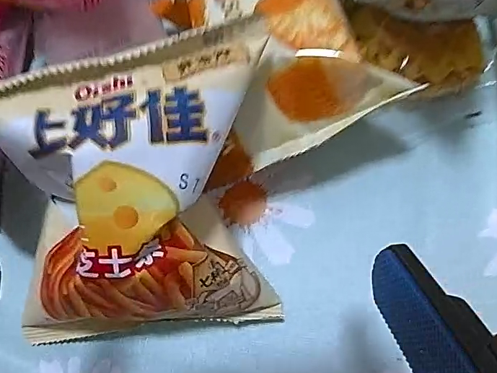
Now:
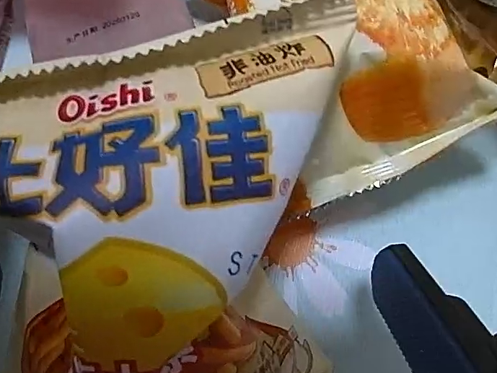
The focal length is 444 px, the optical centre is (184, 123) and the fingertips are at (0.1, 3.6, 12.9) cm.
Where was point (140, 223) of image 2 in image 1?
[124, 152]
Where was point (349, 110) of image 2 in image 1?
[276, 99]
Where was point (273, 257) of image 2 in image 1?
[231, 216]
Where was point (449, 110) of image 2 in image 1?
[353, 95]
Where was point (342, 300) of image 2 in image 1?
[290, 253]
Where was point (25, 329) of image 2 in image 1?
[43, 261]
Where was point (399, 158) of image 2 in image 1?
[319, 134]
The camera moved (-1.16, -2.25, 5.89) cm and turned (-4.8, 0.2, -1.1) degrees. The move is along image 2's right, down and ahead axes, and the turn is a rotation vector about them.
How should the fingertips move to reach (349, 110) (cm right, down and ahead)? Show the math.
In image 1: (276, 99)
Lens distortion: too large to triangulate
Depth ~ 12.7 cm
Right of the camera ~ 5.0 cm
Down from the camera ~ -0.4 cm
Offset = (right, down, depth) - fingertips = (5.0, -0.4, 12.7) - (0.1, 3.6, 12.9) = (4.9, -4.0, -0.2) cm
Between the fingers? no
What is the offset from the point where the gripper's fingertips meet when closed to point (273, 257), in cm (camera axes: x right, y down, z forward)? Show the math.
In image 1: (231, 216)
Lens distortion: small
Without the rotation = (231, 216) rotated by (4.8, -0.2, 1.1) degrees = (227, 179)
Parallax in y = 179 - 257 = -78 px
Pixels from centre = 179 - 123 = 56 px
Depth = (focal length * move down - pixels from centre * move ahead) / parallax = (444 * (-2.25) - 56 * 5.89) / (-78) = (-999 - 329.84) / (-78) = -1328.84 / (-78) = 17.0 cm
Right of the camera ~ 3.6 cm
Down from the camera ~ 5.4 cm
Offset = (right, down, depth) - fingertips = (3.6, 5.4, 17.0) - (0.1, 3.6, 12.9) = (3.5, 1.8, 4.1) cm
Between the fingers? no
